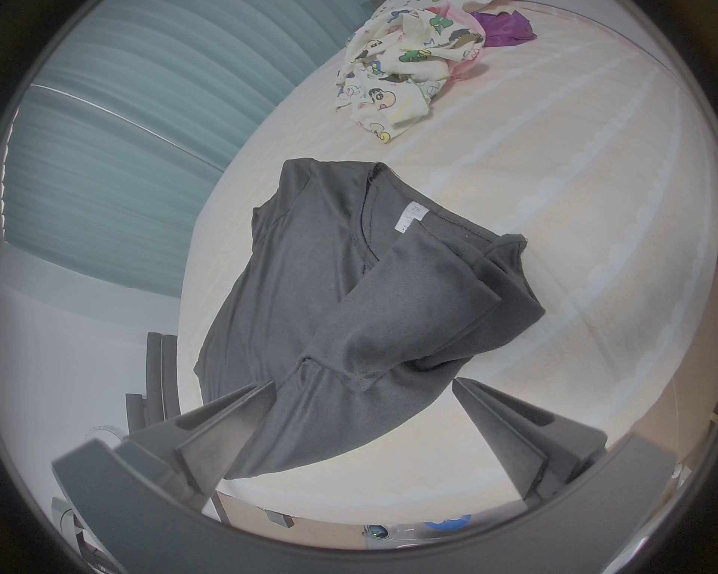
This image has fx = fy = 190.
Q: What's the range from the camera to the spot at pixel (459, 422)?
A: 11.1 centimeters
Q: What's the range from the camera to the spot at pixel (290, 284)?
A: 24.3 centimeters
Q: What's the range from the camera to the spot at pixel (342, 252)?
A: 19.8 centimeters
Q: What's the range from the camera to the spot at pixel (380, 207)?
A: 19.3 centimeters
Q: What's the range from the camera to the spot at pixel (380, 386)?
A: 14.5 centimeters
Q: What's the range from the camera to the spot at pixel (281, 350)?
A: 22.3 centimeters
